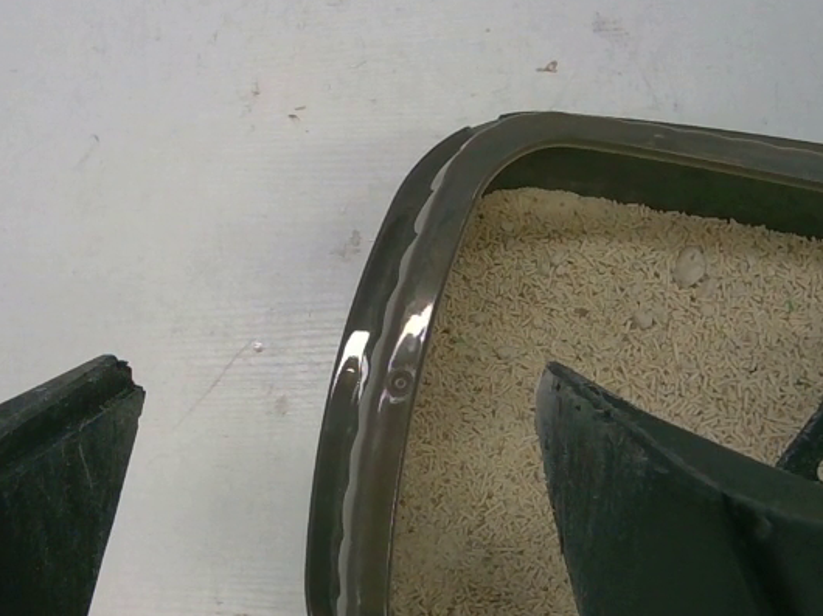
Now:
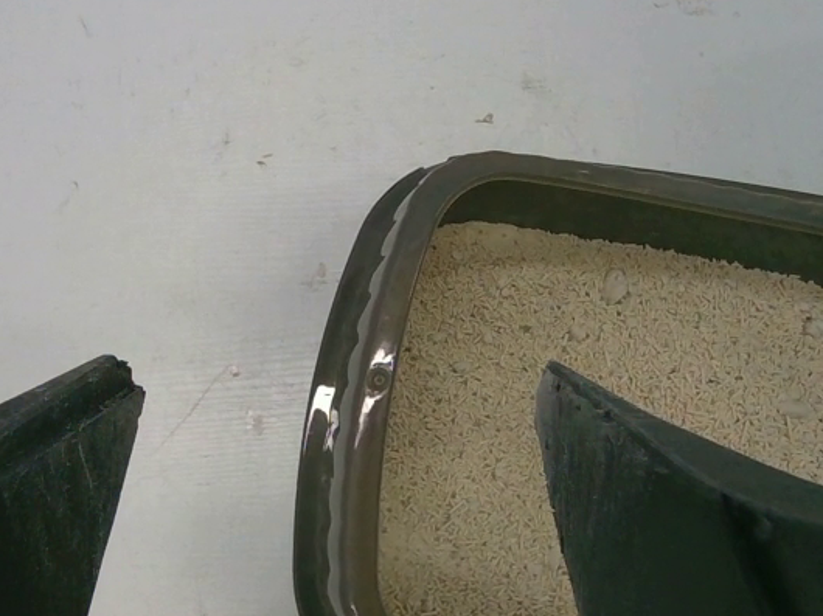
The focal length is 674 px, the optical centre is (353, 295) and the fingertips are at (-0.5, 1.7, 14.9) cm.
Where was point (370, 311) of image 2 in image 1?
[397, 296]
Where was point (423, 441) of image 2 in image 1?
[458, 434]
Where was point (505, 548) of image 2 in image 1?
[544, 558]
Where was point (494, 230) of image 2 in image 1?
[551, 198]
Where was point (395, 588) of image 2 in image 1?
[420, 593]
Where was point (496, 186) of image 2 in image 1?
[552, 153]
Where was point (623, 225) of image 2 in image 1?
[704, 197]
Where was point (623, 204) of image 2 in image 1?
[704, 174]
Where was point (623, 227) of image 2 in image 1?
[704, 199]
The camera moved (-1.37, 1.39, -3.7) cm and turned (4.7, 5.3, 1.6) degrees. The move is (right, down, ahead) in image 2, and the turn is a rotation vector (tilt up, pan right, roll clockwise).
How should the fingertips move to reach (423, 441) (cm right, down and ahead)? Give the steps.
Same point in image 1: (458, 434)
Lens distortion: small
With the camera's turn undone = (458, 434) rotated by (-4.7, -5.3, -1.6) degrees = (401, 489)
Shift in y = 489 - 441 = 48 px
Pixels from centre = 489 - 295 = 194 px
Depth = (focal length * move down - pixels from centre * move ahead) / shift = (674 * 1.39 - 194 * (-3.7)) / 48 = (936.86 - (-717.8)) / 48 = 1654.66 / 48 = 34.5 cm
Right of the camera = (x - centre x) * depth / focal length = (423 - 353) * 34.5 / 674 = 3.6 cm
Down from the camera = (y - centre y) * depth / focal length = (441 - 295) * 34.5 / 674 = 7.5 cm
Offset = (right, down, depth) - fingertips = (3.6, 7.5, 34.5) - (-0.5, 1.7, 14.9) = (4.1, 5.8, 19.6) cm
Between the fingers? no
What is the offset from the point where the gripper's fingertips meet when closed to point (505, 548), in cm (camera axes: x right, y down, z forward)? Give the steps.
Same point in image 1: (544, 558)
Lens distortion: small
With the camera's turn undone = (544, 558) rotated by (-4.7, -5.3, -1.6) degrees = (492, 612)
Shift in y = 612 - 548 = 64 px
Pixels from centre = 612 - 295 = 317 px
Depth = (focal length * move down - pixels from centre * move ahead) / shift = (674 * 1.39 - 317 * (-3.7)) / 64 = (936.86 - (-1172.9)) / 64 = 2109.76 / 64 = 33.0 cm
Right of the camera = (x - centre x) * depth / focal length = (505 - 353) * 33.0 / 674 = 7.4 cm
Down from the camera = (y - centre y) * depth / focal length = (548 - 295) * 33.0 / 674 = 12.4 cm
Offset = (right, down, depth) - fingertips = (7.4, 12.4, 33.0) - (-0.5, 1.7, 14.9) = (7.9, 10.7, 18.1) cm
Between the fingers? no
